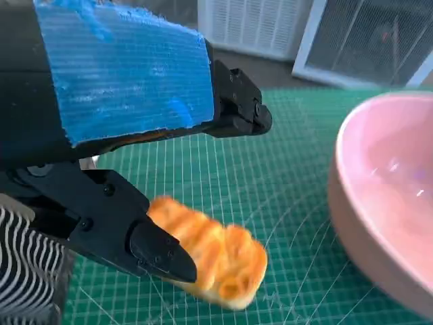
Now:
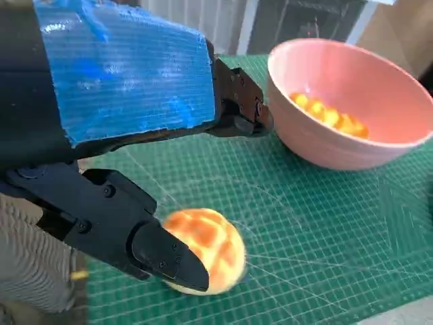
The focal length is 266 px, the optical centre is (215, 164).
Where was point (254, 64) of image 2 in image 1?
[311, 99]
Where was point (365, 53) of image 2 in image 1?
out of view
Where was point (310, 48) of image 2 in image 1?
[396, 99]
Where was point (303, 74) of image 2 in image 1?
[380, 133]
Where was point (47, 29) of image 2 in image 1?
moved
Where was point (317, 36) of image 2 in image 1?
[395, 40]
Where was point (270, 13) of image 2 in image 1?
[340, 13]
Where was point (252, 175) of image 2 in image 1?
[288, 281]
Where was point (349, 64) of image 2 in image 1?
out of view
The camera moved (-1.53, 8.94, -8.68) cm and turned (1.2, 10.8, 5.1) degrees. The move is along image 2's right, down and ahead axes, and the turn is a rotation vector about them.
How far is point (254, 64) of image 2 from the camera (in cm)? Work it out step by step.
Same point in image 1: (311, 99)
Lens distortion: small
With the camera's turn undone = (311, 99) rotated by (-1.2, -10.8, -5.1) degrees = (252, 102)
Parallax in y = 102 − 64 = 38 px
Pixels from centre = 102 − 164 = -62 px
Depth = (focal length × move down − pixels from centre × move ahead) / parallax = (266 × 8.94 − (-62) × (-8.68)) / 38 = (2378.04 − 538.16) / 38 = 1839.88 / 38 = 48.4 cm
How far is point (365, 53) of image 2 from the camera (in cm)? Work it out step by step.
Same point in image 1: out of view, so can't triangulate
Estimated depth ≈ 35.0 cm
